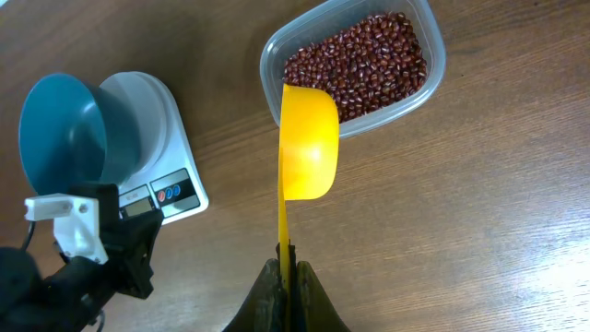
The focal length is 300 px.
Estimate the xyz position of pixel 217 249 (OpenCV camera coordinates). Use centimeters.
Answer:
(-10.4, 11.7, 41.4)

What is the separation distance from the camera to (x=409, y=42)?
0.277 m

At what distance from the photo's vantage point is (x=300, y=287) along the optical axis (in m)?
0.073

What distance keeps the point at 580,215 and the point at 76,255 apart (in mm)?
486

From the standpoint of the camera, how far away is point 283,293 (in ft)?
0.256

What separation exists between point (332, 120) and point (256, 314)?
0.089m

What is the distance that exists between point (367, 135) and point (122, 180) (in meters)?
0.314

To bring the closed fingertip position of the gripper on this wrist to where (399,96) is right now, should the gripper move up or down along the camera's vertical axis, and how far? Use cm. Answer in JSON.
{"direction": "up", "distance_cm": 9.9}

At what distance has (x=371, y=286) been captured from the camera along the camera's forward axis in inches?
13.54

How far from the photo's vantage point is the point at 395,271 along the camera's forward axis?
334 mm

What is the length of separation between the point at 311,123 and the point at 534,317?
0.328 m

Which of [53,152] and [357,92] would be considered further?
[53,152]

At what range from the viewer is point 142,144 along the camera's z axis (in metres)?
0.407

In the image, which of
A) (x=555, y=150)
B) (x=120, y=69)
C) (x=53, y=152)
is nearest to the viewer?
(x=555, y=150)

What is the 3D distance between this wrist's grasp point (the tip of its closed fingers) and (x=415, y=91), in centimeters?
23.7

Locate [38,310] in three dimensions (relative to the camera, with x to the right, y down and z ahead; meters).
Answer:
(-0.190, 0.108, 0.221)

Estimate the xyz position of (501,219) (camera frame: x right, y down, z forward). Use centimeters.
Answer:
(20.9, 5.5, 29.7)

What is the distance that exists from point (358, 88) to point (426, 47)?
0.068 meters

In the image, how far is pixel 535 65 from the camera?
282 millimetres

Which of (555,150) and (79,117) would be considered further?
(79,117)

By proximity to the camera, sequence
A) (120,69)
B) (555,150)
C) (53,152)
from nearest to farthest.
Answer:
(555,150) → (53,152) → (120,69)

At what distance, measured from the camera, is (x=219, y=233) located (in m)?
0.411

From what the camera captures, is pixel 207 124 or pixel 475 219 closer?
pixel 475 219

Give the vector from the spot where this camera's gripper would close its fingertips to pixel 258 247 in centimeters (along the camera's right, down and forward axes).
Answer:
(-4.4, 7.3, 29.7)

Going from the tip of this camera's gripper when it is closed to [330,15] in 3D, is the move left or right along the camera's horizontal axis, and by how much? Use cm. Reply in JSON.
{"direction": "right", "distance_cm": 3.6}

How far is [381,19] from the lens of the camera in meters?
0.288

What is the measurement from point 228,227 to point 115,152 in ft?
0.547
